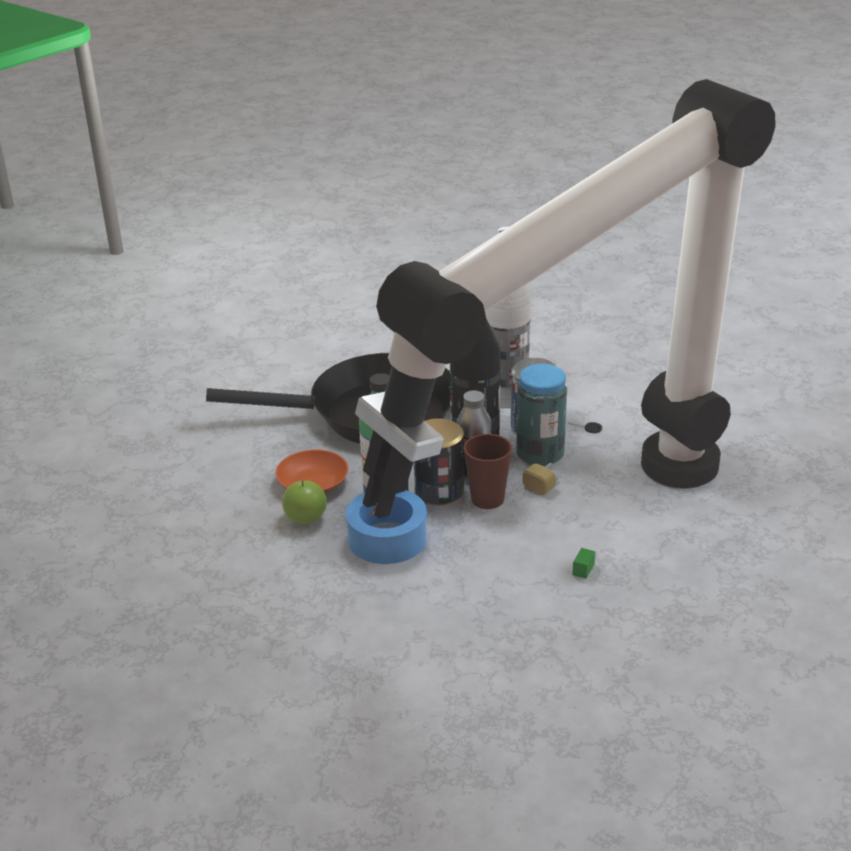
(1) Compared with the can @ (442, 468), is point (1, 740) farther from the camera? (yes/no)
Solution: no
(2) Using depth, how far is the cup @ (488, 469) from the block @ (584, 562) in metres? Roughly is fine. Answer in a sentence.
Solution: Measured in 3D, the distance from the cup @ (488, 469) to the block @ (584, 562) is 0.2 m.
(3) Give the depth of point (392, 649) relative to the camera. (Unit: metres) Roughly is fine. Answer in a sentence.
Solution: The z-distance from the camera to point (392, 649) is 1.6 m.
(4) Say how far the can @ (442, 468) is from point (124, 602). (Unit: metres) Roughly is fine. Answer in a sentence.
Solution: The segment joining the can @ (442, 468) and point (124, 602) has a length of 0.5 m.
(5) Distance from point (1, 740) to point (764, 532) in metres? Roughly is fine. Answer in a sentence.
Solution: From point (764, 532) to point (1, 740) it is 1.1 m.
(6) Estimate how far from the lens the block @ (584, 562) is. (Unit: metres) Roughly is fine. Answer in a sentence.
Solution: The block @ (584, 562) sits 1.7 m from the camera.
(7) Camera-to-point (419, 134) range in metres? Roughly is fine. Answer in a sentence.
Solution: The distance from the camera to point (419, 134) is 3.1 m.
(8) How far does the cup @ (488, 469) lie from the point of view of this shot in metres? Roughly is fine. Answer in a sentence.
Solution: The camera is separated from the cup @ (488, 469) by 1.8 m.
